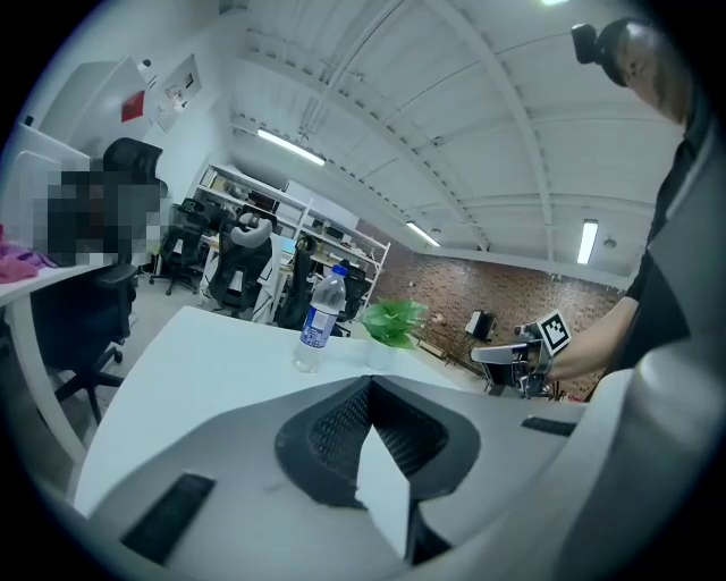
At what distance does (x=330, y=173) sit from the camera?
2917mm

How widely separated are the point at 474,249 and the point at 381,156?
3240mm

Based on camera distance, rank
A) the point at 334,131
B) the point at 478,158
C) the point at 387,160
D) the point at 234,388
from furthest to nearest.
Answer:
the point at 387,160, the point at 334,131, the point at 478,158, the point at 234,388

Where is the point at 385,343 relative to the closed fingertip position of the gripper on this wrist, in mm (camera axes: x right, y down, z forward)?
(47, 99, 338)

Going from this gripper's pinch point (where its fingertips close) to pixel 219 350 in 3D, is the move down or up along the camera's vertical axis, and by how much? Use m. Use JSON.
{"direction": "down", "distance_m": 0.069}

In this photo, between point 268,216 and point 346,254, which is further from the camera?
point 346,254

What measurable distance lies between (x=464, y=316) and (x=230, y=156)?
240.45 inches

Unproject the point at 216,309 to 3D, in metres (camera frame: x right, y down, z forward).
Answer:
(-1.374, 0.207, 1.288)

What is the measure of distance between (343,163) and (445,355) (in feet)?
14.561

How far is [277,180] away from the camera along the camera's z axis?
3322 mm

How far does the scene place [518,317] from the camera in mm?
2733

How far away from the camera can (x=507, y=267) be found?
318.4 centimetres

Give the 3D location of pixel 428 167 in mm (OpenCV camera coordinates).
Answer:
(944, -1780, 2160)

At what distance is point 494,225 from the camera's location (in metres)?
2.649

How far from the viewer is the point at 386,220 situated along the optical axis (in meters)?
4.342

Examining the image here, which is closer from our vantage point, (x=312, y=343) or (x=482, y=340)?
(x=312, y=343)

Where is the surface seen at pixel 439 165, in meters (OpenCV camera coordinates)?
(1.072, -1.749, 2.038)

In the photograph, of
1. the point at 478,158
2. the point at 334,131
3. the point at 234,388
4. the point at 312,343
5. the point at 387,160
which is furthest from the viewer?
the point at 387,160

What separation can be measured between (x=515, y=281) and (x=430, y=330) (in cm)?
230.7

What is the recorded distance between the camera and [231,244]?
1.127 m

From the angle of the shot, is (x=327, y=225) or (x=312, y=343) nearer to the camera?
(x=312, y=343)

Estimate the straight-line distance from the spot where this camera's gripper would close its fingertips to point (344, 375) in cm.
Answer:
31.3

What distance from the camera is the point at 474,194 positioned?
90.52 inches

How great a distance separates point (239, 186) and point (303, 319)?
10.886ft

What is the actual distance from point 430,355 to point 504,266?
2.625 m

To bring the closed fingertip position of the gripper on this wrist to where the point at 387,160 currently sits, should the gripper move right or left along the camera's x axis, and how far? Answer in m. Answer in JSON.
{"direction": "right", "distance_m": 0.355}

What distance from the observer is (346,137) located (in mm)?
2095
